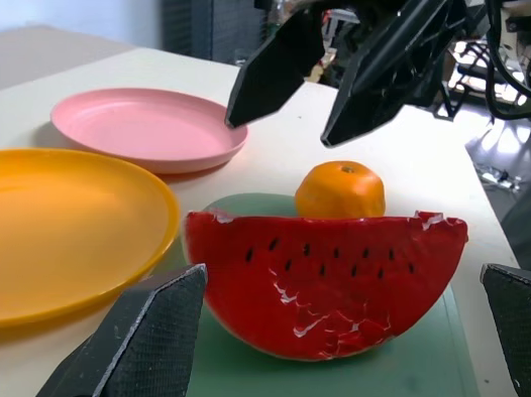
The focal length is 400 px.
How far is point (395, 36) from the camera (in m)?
0.134
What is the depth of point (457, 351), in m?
0.257
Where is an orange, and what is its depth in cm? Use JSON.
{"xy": [340, 188], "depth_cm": 30.5}
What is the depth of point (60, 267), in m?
0.250
